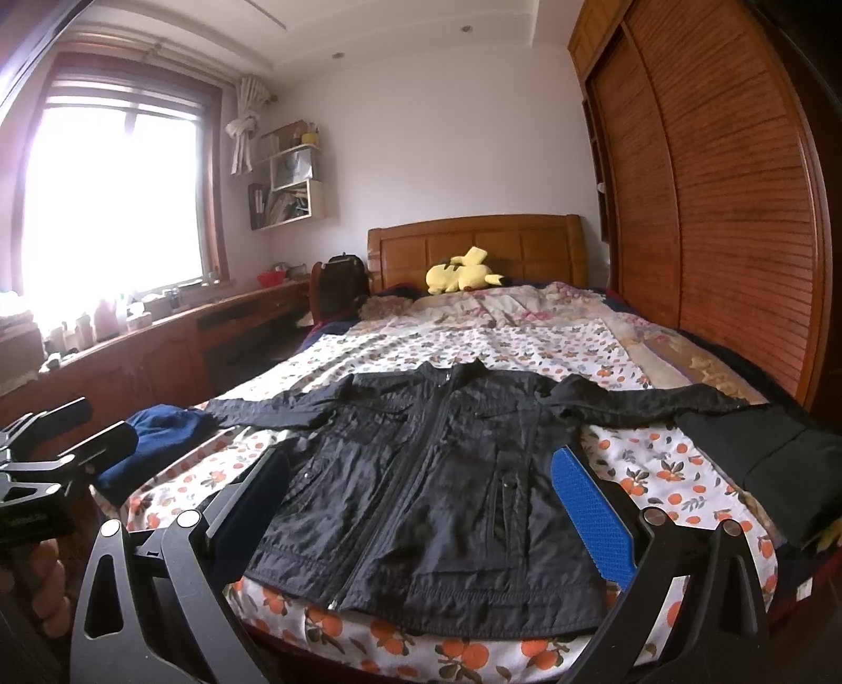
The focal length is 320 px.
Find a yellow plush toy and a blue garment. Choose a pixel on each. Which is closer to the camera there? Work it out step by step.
Yellow plush toy: pixel (466, 271), depth ≈ 191.0 cm
Blue garment: pixel (168, 431), depth ≈ 54.9 cm
Compare the depths: 54.9 < 191.0
Answer: blue garment
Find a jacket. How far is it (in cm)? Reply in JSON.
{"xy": [422, 514], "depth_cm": 35.7}
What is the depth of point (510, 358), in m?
0.936
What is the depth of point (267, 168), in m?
2.016
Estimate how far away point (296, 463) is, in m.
0.515
